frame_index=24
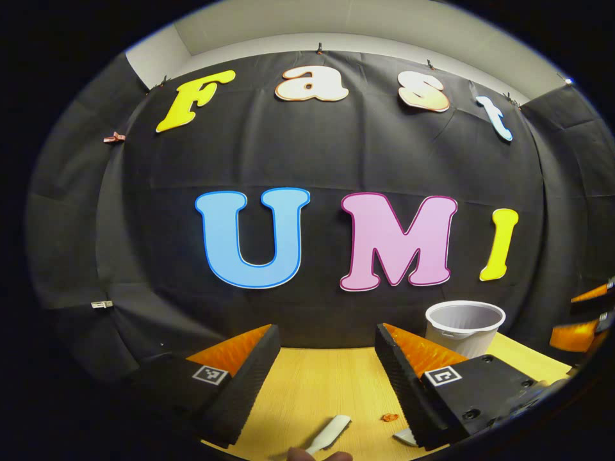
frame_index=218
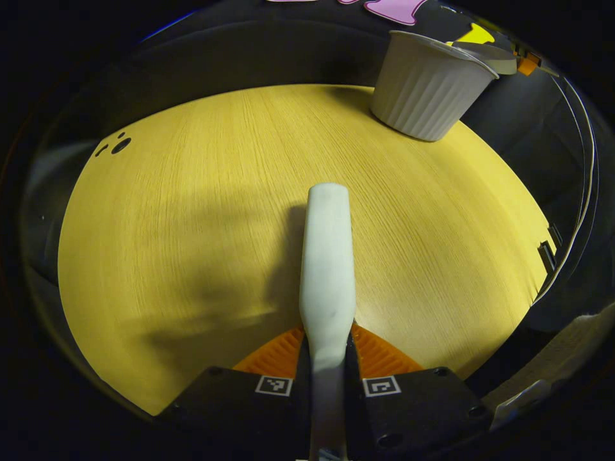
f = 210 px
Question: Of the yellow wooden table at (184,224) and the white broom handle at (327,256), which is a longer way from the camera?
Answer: The yellow wooden table

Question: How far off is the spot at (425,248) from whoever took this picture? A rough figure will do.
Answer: About 199 mm

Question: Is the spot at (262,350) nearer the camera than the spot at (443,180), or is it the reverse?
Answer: The spot at (262,350)

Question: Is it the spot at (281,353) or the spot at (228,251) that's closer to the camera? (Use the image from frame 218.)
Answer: The spot at (281,353)

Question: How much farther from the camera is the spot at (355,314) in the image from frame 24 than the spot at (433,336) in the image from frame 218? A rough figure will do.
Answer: 392 mm

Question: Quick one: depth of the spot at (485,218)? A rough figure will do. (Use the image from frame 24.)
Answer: About 477 mm

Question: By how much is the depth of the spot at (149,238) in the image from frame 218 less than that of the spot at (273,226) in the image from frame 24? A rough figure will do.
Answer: 344 mm

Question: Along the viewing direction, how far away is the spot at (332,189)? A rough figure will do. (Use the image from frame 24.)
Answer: About 506 mm

